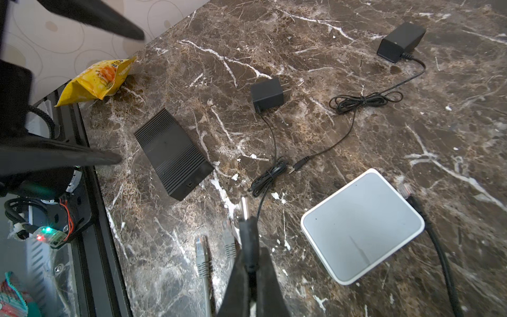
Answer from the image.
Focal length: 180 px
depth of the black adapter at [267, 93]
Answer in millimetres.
It's 272 millimetres away.
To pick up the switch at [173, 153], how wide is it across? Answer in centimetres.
It measures about 6.7 centimetres.
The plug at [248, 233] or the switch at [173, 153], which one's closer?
The plug is closer.
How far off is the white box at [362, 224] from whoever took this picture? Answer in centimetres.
18.1 centimetres from the camera.
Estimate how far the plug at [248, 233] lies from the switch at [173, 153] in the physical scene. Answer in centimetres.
The distance is about 22.5 centimetres.
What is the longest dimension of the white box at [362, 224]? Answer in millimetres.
Approximately 105 millimetres.
